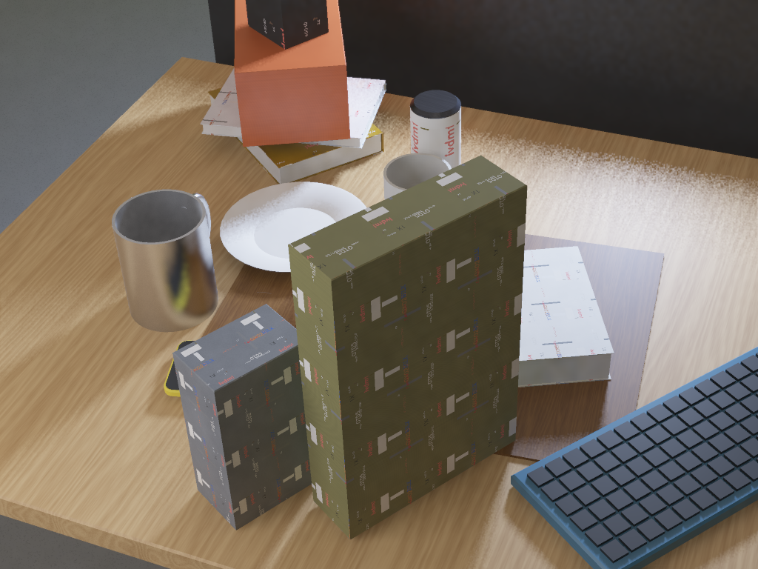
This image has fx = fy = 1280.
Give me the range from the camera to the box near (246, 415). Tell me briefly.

1001 millimeters.

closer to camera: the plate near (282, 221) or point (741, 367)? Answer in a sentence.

The nearer one is point (741, 367).

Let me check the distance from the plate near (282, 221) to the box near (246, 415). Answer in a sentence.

My estimate is 425 millimeters.

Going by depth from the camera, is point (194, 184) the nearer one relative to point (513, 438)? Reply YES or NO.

NO.

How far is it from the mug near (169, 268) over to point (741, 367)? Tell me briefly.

Best guess: 540 millimeters.

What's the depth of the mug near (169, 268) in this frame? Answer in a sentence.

It's about 1216 millimeters away.

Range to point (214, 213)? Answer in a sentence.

The camera is 1417 millimeters from point (214, 213).

